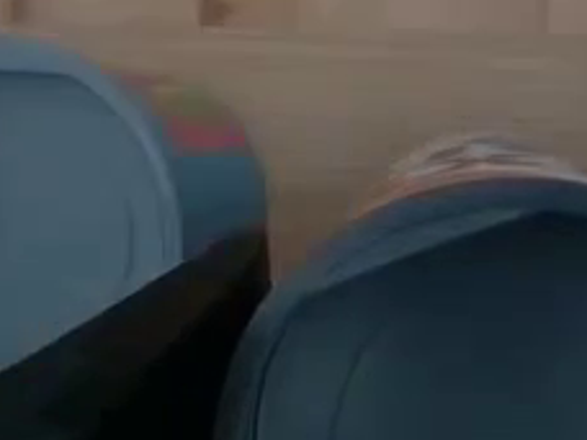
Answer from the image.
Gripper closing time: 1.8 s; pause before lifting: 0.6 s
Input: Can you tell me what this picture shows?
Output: A blurry close-up of two rounded blue objects with a dark gap between them, in front of a light brown surface, with some colourful areas showing behind their edges.
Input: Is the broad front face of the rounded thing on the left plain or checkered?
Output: Plain
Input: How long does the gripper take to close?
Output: The gripper takes 1.8 s to close.
Input: which is deeper the spot at pixel (531,1) or the point near (523,410)
Output: The spot at pixel (531,1)
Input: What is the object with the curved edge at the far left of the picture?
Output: a rounded blue object
Input: How far from the camera would you say the spot at pixel (477,27) is? A rough figure will do. Don't use digits.
Output: Thirty-two centimetres
